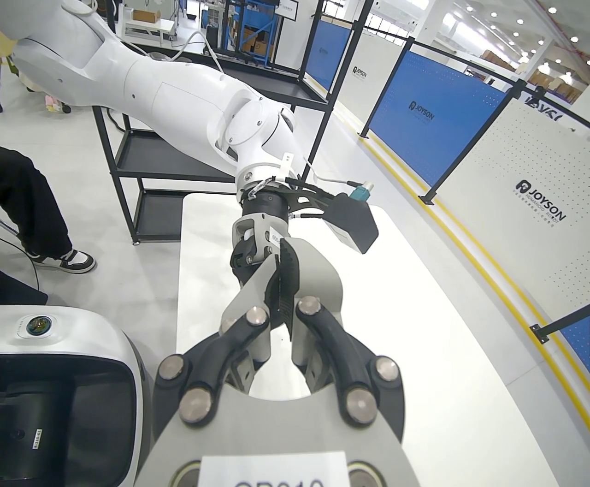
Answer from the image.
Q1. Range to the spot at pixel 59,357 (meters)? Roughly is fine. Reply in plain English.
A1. Relative to the camera, the spot at pixel 59,357 sits at a depth of 0.42 m.

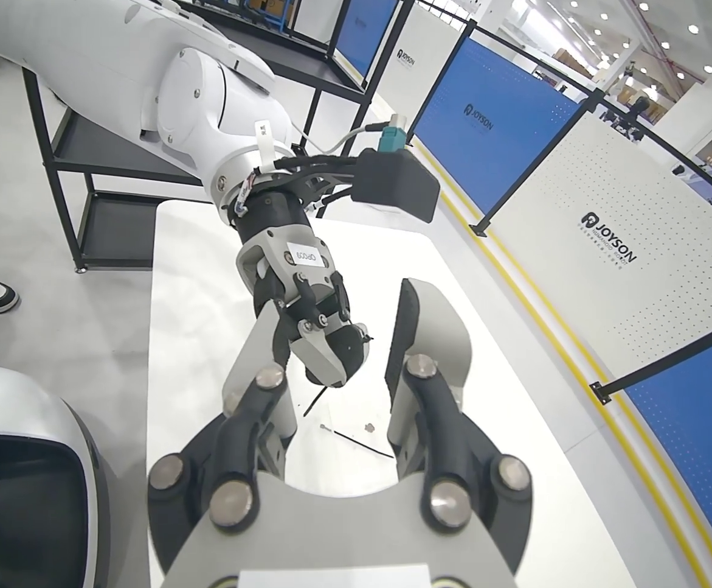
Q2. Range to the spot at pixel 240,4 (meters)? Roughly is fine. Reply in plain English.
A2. Relative to the camera, the spot at pixel 240,4 sits at a depth of 1.95 m.

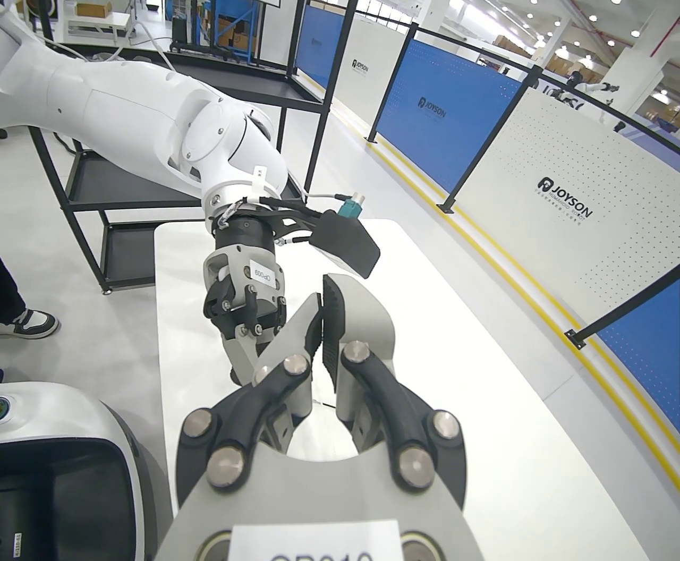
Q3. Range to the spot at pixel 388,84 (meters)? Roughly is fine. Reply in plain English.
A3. Relative to the camera, the spot at pixel 388,84 sits at a depth of 2.06 m.

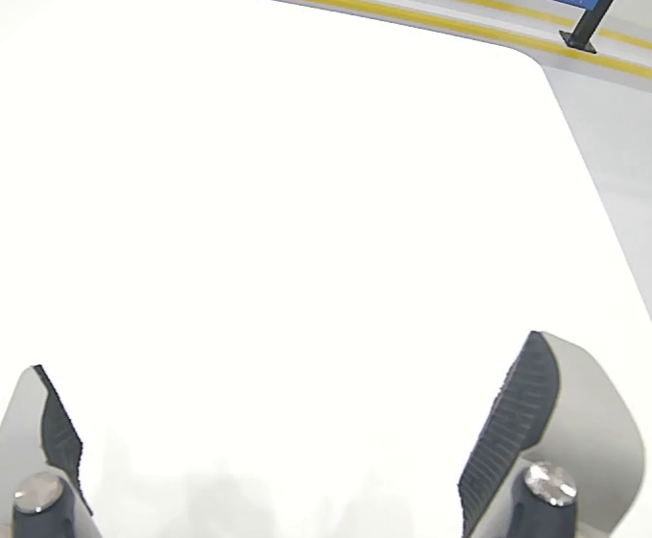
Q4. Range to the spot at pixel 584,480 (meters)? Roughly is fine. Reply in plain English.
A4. Relative to the camera, the spot at pixel 584,480 sits at a depth of 0.08 m.

